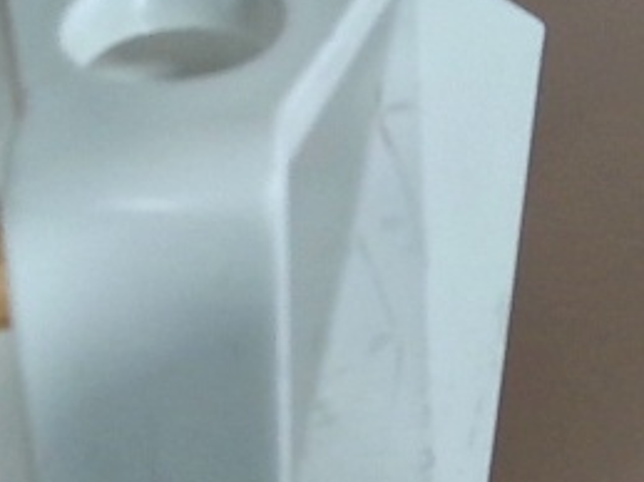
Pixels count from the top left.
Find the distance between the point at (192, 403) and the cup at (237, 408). 0.4cm.
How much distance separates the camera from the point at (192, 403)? 8.7cm.
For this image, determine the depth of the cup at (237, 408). 8.8cm.
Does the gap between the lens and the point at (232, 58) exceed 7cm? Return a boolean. True
